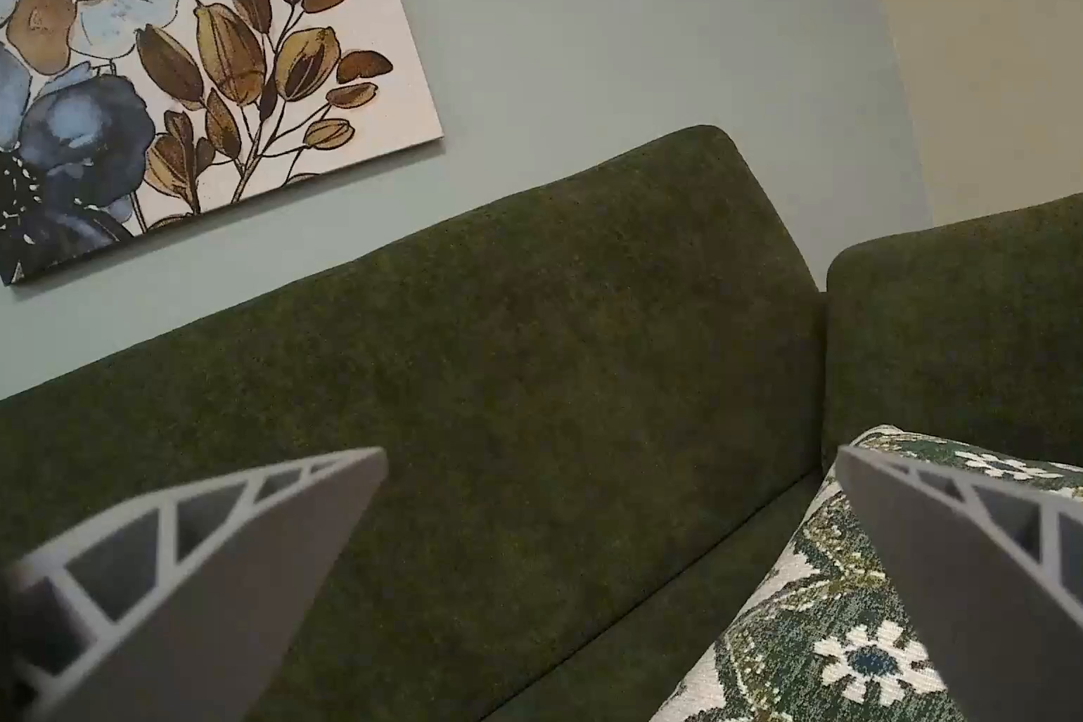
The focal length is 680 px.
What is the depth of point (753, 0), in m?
1.391
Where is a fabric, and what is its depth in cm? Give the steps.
Location: (585, 361)
Endpoints: (295, 282), (516, 692)
Size in pixels = sqrt((516 - 295)^2 + (692 - 282)^2) = 466 px
Physical size: about 43.5 cm
Depth = focal length * physical size / size in pixels = 680 * 43.5 / 466 = 63.5 cm
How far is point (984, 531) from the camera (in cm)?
7.6
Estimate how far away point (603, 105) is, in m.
1.205
